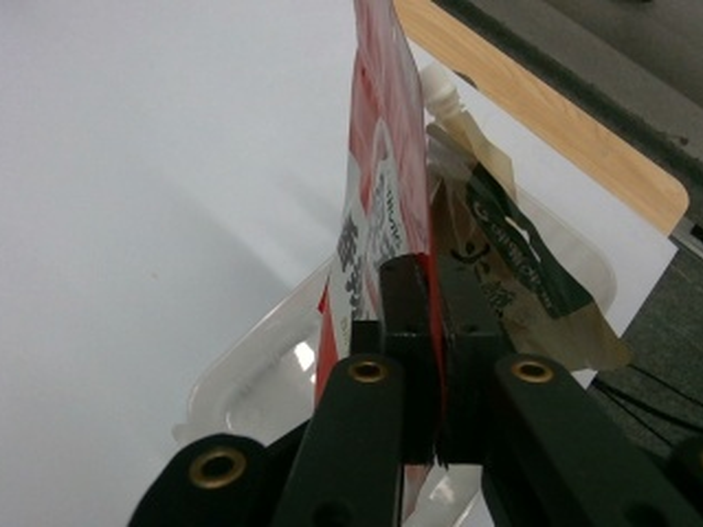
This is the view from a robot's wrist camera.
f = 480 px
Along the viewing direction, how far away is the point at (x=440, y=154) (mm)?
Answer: approx. 236 mm
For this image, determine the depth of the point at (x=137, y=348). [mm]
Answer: approx. 318 mm
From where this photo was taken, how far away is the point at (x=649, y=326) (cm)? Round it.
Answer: approx. 107 cm
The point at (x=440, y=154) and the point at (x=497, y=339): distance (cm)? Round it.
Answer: approx. 17 cm
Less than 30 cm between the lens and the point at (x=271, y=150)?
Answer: nope
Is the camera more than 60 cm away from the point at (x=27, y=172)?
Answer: nope
